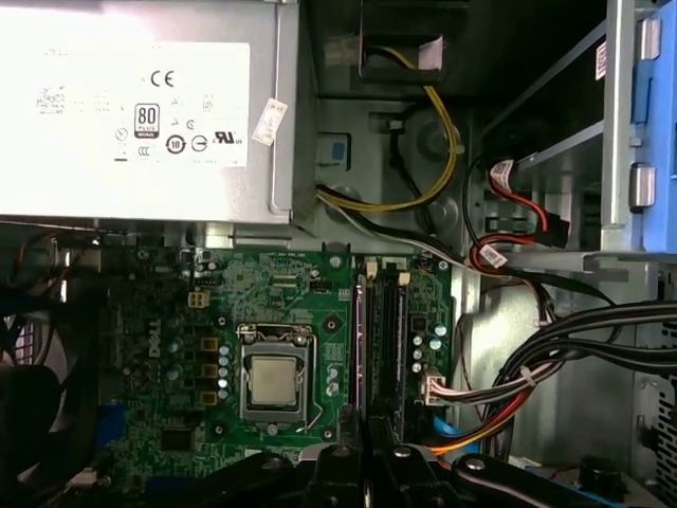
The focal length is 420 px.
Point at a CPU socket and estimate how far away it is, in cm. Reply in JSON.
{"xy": [276, 359], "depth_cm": 28.0}
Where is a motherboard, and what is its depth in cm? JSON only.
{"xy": [238, 351], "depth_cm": 28.4}
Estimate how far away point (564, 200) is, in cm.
28.7
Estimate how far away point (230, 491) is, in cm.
8.9
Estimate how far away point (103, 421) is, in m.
0.267
